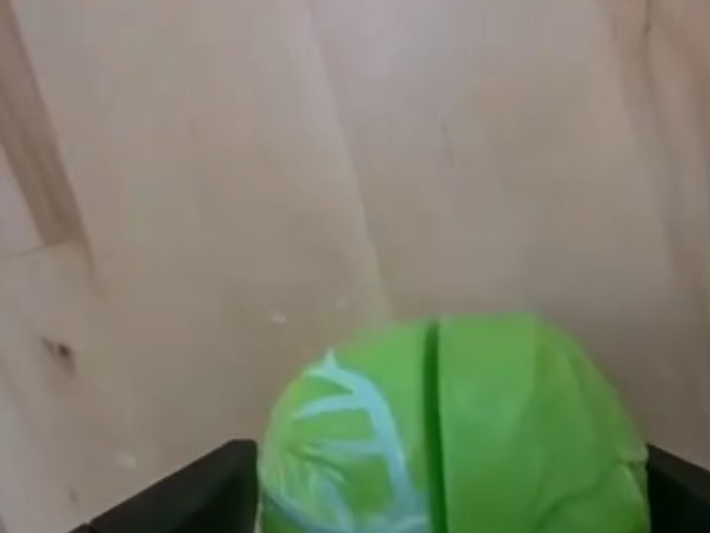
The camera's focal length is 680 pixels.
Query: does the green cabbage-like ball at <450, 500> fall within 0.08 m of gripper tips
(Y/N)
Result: Y
